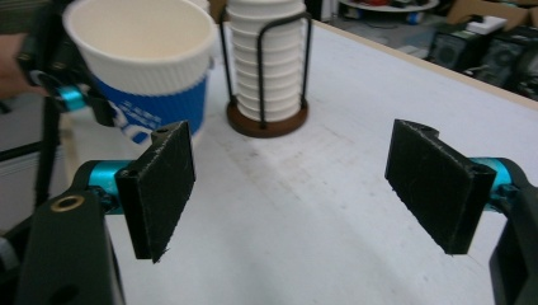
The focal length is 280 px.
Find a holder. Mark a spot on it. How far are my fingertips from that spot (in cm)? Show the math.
Where the fingertips would meet: pixel (290, 168), depth ≈ 11.2 cm
Holder: pixel (258, 130), depth ≈ 31.9 cm
Forward = object depth - fingertip depth = 31.9 - 11.2 = 20.7 cm
Right of the fingertips ≈ -2.1 cm
Down from the fingertips ≈ -3.2 cm
Total distance = √(forward² + right² + down²) = √(20.7² + (-2.1)² + (-3.2)²) = 21.1 cm
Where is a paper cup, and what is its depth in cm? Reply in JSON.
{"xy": [142, 40], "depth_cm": 17.2}
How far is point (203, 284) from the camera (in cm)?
20.0
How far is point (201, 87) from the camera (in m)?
0.168
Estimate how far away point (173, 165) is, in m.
0.089
